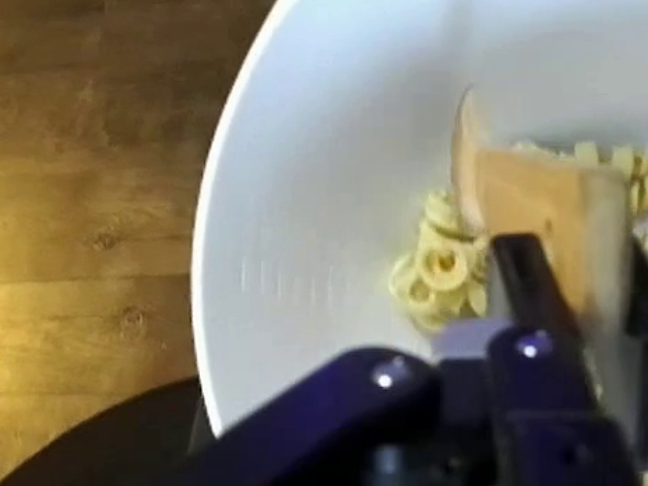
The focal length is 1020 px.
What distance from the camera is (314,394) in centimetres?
11.8

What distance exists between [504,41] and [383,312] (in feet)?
0.397

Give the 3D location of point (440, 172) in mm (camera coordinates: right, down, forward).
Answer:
(50, -30, 430)

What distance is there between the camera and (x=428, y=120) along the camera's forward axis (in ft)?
1.346

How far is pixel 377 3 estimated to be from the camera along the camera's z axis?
369 millimetres

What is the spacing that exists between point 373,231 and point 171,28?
109.9cm

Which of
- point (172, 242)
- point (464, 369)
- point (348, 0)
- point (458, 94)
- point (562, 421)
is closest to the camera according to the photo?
point (562, 421)

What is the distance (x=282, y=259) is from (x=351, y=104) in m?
0.064

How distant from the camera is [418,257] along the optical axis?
1.416ft

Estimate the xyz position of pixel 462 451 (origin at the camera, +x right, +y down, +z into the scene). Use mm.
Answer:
(17, 25, 123)

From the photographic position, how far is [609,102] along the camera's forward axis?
418mm

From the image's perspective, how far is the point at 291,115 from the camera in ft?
1.214

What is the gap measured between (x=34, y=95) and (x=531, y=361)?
4.778 ft

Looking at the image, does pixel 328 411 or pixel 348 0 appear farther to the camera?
pixel 348 0

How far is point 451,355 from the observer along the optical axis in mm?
135

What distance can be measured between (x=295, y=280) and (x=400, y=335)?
7.1cm

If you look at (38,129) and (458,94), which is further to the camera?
(38,129)

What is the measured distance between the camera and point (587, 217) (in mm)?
152

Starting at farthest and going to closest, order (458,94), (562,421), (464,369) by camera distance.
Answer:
(458,94), (464,369), (562,421)

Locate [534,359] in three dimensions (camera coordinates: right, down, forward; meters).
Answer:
(0.025, 0.014, 0.120)

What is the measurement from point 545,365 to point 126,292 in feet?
4.246

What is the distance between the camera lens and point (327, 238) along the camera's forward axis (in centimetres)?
39.6
